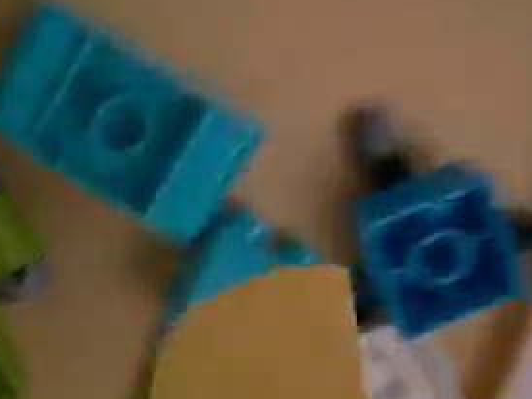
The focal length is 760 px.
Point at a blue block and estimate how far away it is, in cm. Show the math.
Location: (95, 108)
Edges: (8, 56), (227, 190)
Span in the image = sqrt((227 - 8)^2 + (190 - 56)^2) = 257 px
Actual span ≈ 5.8 cm
Depth = focal length * actual span / span in the image = 760 * 5.8 / 257 = 17.2 cm
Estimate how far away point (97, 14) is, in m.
0.183
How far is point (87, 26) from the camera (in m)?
0.167
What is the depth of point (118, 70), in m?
0.169
